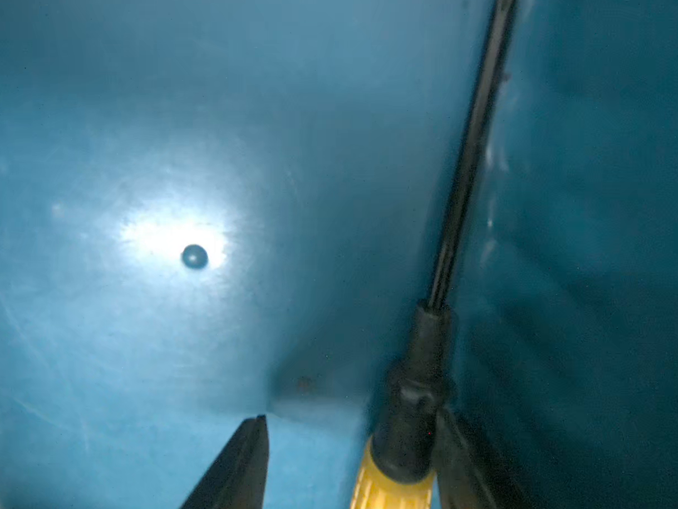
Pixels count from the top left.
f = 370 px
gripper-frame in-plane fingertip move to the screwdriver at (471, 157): Right 2.9 cm, up 6.2 cm.
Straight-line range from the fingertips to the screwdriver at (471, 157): 7.2 cm.
